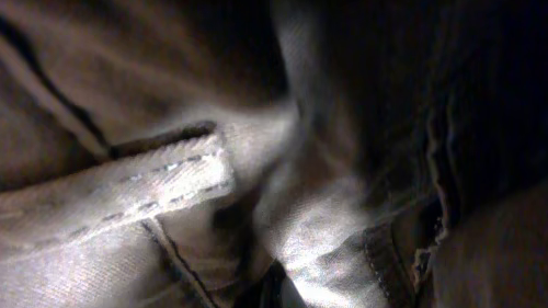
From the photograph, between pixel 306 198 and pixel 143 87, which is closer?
pixel 143 87

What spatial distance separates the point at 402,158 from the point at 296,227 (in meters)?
0.038

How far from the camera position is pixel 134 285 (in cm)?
9.0

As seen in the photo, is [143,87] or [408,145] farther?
[408,145]

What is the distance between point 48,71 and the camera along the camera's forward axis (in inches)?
2.83

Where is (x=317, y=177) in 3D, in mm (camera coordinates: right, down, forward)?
(12, 6, 97)

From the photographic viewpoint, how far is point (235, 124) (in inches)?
3.38

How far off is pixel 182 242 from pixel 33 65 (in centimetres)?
5.2

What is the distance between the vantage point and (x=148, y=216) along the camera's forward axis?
8.4cm

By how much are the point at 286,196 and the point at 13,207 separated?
0.063 m

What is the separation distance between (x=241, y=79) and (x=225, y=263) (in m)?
0.049

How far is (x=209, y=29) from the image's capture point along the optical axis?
0.249ft

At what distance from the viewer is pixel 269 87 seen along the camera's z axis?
0.085m

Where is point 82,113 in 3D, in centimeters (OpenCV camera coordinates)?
(-4.1, -0.9, 7.6)

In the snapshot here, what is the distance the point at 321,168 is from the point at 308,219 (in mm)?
15

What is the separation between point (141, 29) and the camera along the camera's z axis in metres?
0.072

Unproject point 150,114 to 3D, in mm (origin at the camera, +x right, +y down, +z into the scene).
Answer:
(-28, -9, 80)

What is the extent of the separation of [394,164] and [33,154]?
0.298 feet

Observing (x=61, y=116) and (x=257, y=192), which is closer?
(x=61, y=116)

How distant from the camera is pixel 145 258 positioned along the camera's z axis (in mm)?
89

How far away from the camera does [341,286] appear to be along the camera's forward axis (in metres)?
0.114
